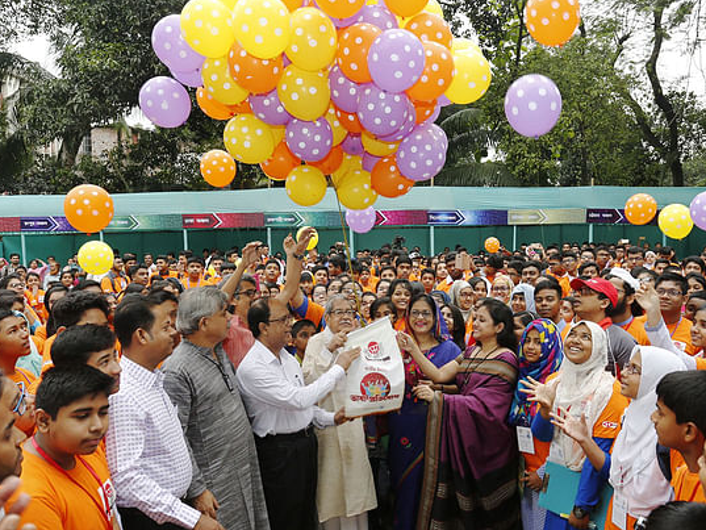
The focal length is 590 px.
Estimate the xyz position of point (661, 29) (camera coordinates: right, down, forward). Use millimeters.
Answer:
(9346, -7111, 17706)

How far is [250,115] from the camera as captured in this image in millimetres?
4767

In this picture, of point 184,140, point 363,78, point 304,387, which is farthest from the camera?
point 184,140

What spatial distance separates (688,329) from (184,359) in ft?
12.4

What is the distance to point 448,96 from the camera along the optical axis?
465 cm

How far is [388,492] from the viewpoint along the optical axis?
4.25m

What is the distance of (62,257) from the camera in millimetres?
17142

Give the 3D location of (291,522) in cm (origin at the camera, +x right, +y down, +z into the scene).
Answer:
(-34, 142, 323)

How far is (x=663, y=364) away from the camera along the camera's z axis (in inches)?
91.8

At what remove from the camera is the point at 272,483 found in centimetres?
316

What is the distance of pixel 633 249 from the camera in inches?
407

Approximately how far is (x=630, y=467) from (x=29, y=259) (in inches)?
688

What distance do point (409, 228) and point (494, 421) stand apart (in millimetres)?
13835

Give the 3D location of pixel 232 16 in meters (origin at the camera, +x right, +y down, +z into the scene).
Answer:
(-0.83, -1.71, 4.08)

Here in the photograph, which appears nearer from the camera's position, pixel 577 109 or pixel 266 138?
pixel 266 138

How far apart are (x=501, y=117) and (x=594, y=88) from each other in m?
2.68

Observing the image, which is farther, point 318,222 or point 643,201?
point 318,222

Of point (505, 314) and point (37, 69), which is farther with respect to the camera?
point (37, 69)

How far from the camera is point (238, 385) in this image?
306cm

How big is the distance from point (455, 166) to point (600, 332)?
54.9 ft

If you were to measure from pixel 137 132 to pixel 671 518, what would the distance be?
20.9 metres

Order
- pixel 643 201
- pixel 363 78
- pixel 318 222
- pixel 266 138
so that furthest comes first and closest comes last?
pixel 318 222
pixel 643 201
pixel 266 138
pixel 363 78

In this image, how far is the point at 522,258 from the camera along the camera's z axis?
318 inches
